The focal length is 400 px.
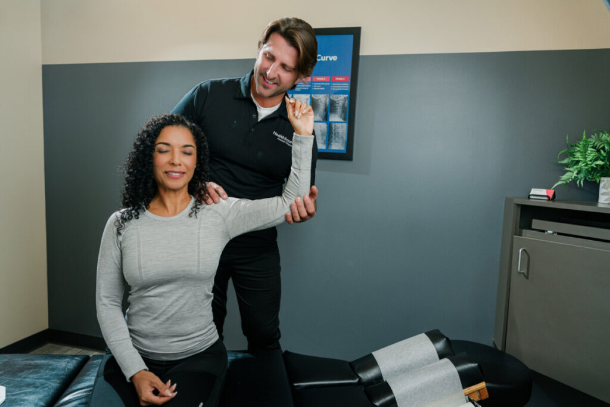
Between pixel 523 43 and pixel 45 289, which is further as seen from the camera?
pixel 45 289

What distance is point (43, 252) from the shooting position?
2.75 meters

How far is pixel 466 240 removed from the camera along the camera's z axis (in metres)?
2.12

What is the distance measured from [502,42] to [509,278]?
1155mm

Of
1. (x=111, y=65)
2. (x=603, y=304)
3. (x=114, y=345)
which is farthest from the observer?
(x=111, y=65)

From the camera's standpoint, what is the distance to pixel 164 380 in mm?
1108

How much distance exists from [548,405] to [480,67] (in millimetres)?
1691

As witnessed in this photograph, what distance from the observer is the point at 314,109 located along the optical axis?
223 cm

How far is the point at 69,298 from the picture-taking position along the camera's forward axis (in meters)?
2.74

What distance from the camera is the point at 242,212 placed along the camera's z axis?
1.31 m

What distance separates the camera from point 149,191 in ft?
4.01

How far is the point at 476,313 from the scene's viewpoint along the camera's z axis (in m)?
2.14

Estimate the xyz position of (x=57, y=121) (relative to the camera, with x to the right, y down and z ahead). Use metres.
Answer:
(-1.66, -0.55, 2.67)

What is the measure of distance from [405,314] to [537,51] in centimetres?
151

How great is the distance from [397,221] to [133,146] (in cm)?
145

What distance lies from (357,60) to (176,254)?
4.86 feet

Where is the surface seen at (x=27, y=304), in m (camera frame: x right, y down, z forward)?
(-1.84, 0.67, 2.65)

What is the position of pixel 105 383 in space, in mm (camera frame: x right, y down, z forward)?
(-549, 495, 1098)

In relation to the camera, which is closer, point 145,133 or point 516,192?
point 145,133

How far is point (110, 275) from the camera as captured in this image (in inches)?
45.7

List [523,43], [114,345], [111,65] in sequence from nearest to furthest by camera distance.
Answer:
1. [114,345]
2. [523,43]
3. [111,65]

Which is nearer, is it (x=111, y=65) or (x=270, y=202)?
(x=270, y=202)

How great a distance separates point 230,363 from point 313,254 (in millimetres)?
1096
